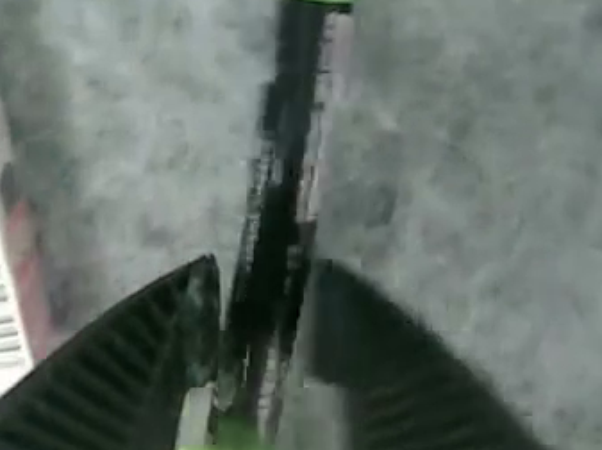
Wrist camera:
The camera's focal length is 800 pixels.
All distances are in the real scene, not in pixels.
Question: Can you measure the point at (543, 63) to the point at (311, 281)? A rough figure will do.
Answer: 0.05 metres

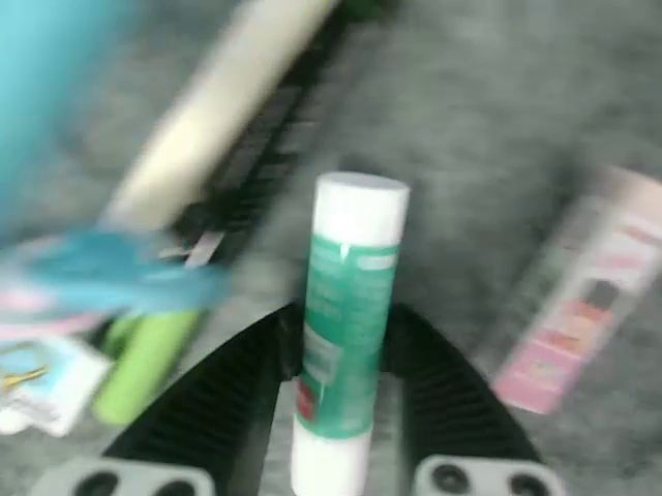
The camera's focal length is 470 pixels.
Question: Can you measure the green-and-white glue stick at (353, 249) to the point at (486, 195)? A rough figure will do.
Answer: 0.04 metres

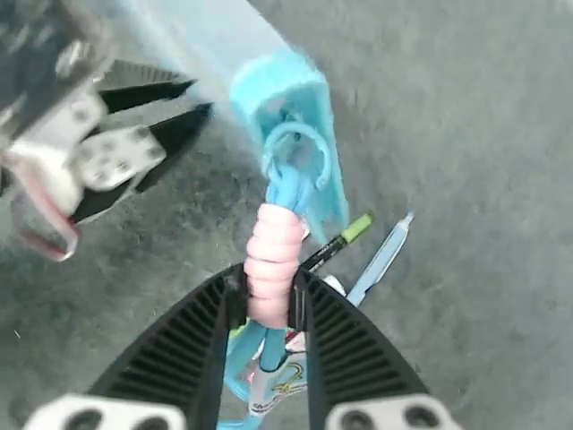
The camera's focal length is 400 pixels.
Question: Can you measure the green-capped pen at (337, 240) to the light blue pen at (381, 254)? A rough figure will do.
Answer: 0.04 metres

